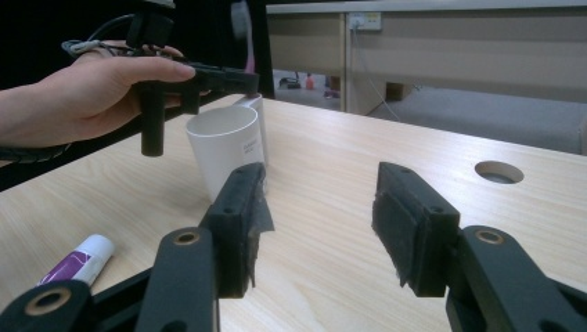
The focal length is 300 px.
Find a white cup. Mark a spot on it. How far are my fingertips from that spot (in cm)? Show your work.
Where the fingertips would meet: pixel (316, 183), depth ≈ 11.2 cm
White cup: pixel (223, 147), depth ≈ 28.9 cm
Forward = object depth − fingertip depth = 28.9 − 11.2 = 17.7 cm
Right of the fingertips ≈ -7.5 cm
Down from the fingertips ≈ -2.5 cm
Total distance = √(forward² + right² + down²) = √(17.7² + (-7.5)² + (-2.5)²) = 19.4 cm
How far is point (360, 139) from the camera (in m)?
0.46
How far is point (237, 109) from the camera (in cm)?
34.0
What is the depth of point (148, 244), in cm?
30.6
